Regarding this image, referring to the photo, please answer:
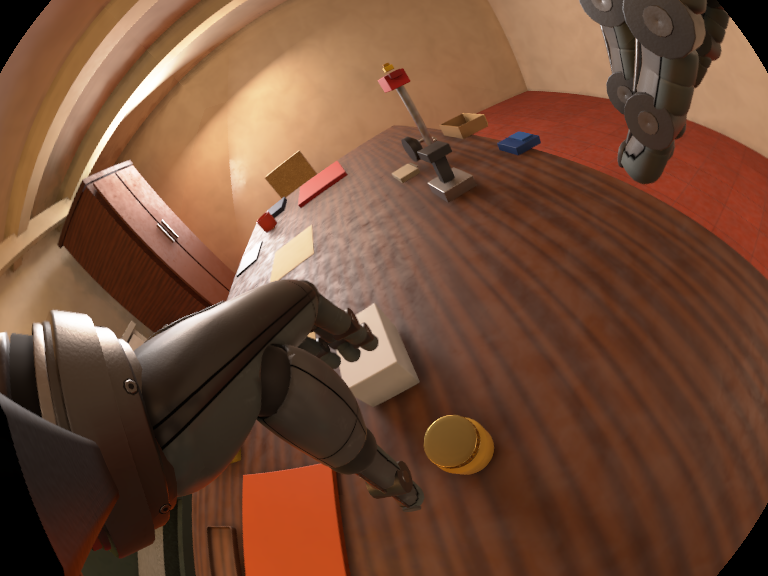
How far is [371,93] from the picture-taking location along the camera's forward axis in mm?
3075

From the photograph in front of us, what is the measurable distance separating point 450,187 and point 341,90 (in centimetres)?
346.5

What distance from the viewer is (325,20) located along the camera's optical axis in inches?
87.81

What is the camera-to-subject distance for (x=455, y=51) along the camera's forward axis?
285.0 cm

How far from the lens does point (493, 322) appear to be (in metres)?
0.40

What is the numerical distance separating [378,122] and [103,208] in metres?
3.68

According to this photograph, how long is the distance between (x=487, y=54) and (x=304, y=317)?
5073 millimetres

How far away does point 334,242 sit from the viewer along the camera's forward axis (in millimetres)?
875

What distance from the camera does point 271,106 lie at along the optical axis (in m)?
2.82

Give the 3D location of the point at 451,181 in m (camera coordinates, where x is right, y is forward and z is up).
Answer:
(0.187, 0.680, 0.296)

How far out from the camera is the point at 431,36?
8.696 ft

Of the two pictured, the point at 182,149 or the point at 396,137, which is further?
the point at 182,149

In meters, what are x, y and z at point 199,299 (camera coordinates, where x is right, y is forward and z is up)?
(-2.039, 2.441, -0.127)

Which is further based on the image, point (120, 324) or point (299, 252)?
point (120, 324)

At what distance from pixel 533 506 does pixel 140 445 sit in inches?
13.96

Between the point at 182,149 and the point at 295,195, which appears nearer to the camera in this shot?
the point at 295,195

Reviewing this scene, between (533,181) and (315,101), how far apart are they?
11.765 feet

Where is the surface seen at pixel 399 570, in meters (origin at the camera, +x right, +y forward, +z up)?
(0.020, 0.203, -0.367)

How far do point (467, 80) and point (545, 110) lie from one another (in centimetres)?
140.8

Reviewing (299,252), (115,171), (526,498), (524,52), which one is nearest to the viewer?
(526,498)

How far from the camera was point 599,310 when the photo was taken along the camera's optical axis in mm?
301

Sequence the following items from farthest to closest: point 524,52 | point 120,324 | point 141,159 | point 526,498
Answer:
point 524,52, point 141,159, point 120,324, point 526,498

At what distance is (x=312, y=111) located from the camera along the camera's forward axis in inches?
119.46
